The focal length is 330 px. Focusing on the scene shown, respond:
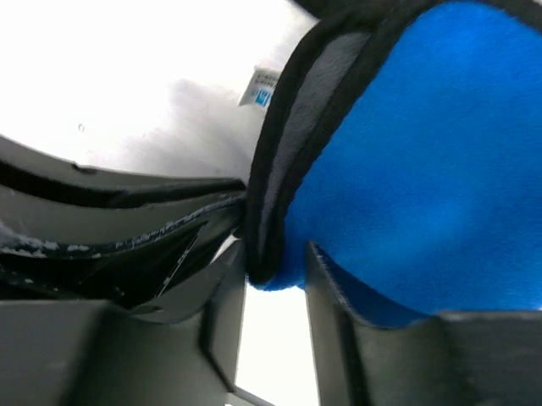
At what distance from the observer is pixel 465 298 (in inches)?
5.95

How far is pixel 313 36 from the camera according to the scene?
0.427 feet

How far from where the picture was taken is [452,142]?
0.134 meters

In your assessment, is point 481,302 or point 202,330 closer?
point 202,330

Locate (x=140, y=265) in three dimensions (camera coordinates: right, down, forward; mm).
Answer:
(-48, 20, 116)

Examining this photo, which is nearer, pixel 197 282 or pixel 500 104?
pixel 197 282

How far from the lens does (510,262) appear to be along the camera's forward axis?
14.4cm

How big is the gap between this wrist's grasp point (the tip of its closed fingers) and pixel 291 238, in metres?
0.013

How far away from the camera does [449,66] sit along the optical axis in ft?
0.408

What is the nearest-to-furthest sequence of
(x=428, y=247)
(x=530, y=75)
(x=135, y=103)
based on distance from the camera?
1. (x=530, y=75)
2. (x=428, y=247)
3. (x=135, y=103)

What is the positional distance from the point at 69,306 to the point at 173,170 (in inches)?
6.49

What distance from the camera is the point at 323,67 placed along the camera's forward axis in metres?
0.131

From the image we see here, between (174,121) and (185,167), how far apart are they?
26 mm

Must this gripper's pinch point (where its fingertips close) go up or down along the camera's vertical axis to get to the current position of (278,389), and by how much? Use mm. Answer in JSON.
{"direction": "down", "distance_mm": 123}

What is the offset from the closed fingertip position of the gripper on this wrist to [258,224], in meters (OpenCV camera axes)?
(-0.007, -0.011, 0.002)

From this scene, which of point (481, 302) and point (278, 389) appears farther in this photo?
point (278, 389)

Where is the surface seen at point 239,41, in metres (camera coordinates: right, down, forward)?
(-0.018, -0.077, 0.154)

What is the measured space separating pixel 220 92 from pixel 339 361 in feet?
0.447

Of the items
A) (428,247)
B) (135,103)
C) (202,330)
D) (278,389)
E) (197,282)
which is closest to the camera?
(202,330)

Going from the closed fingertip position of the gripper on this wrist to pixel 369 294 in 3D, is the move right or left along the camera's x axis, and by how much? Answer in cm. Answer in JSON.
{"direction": "right", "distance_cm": 2.5}

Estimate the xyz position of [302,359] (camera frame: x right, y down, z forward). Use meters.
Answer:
(0.018, 0.107, 0.236)

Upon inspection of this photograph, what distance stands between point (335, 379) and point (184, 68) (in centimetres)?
15.2

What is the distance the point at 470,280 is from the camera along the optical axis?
0.149 metres

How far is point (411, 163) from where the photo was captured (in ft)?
0.457

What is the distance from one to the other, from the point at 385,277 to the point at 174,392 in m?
0.116

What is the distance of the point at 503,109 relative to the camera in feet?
0.413

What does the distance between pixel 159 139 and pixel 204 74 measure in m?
0.045
